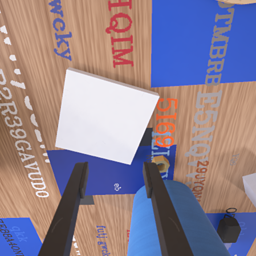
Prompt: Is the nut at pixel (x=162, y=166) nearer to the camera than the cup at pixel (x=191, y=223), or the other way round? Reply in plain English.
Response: The cup is nearer.

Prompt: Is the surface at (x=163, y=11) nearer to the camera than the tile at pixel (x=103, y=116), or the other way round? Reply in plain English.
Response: The surface at (x=163, y=11) is nearer.

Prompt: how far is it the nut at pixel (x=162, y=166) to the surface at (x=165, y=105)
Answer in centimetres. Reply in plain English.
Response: It comes to 5.6 cm.

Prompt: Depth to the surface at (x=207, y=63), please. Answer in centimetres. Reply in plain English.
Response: About 12.3 cm.

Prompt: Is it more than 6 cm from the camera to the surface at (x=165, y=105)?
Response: yes

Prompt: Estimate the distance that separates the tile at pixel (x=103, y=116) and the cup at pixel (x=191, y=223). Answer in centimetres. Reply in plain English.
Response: Straight line: 9.5 cm.

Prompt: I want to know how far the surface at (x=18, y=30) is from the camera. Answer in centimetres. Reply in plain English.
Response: Close to 10.9 cm.

